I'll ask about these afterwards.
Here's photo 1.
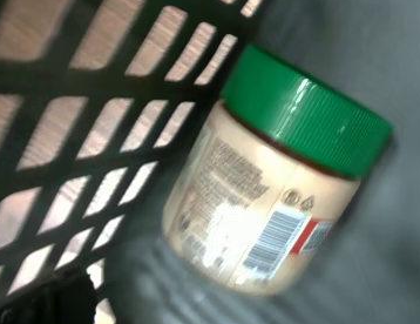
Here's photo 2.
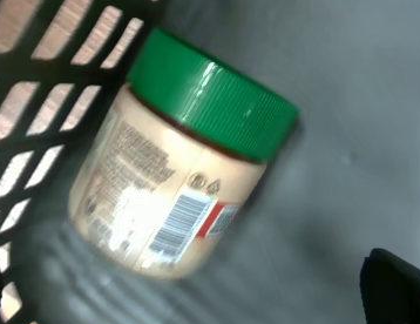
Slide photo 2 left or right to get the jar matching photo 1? right
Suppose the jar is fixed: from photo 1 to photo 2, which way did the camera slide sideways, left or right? right
